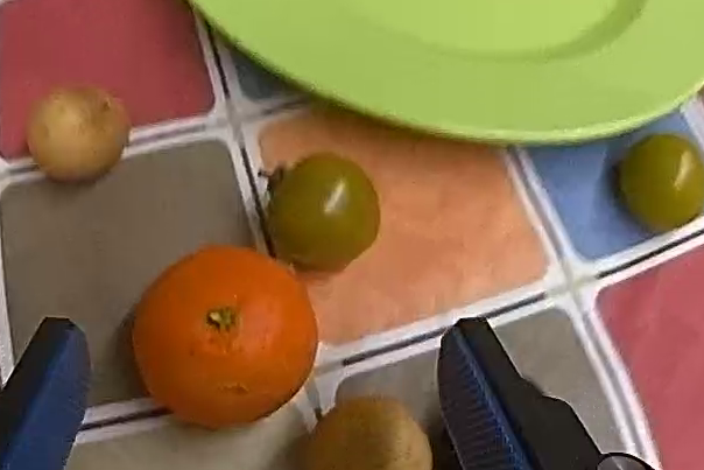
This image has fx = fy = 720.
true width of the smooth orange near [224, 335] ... 4.0 centimetres
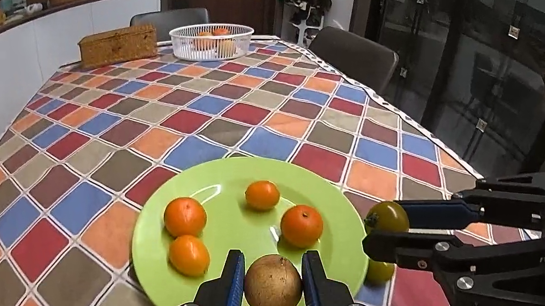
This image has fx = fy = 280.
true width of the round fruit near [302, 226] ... 3.8 centimetres
